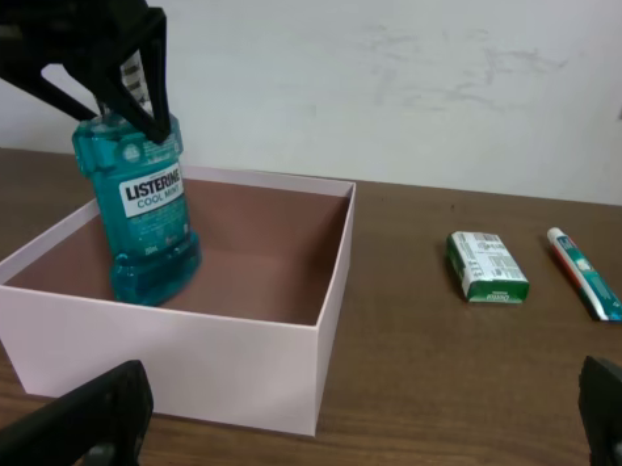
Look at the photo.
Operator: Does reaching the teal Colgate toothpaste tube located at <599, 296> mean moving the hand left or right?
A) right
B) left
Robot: A
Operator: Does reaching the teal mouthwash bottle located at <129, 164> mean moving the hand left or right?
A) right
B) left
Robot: B
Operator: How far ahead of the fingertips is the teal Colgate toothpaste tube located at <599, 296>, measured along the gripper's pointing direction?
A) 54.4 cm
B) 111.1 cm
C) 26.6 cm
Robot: C
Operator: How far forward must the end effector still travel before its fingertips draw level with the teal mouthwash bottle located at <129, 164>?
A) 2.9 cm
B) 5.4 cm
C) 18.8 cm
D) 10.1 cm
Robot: C
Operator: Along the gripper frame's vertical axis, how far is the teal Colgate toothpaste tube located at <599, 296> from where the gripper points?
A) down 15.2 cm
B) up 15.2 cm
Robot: A
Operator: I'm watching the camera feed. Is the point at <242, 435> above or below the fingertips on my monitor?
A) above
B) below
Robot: B
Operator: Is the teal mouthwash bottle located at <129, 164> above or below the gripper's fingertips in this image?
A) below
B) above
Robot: B
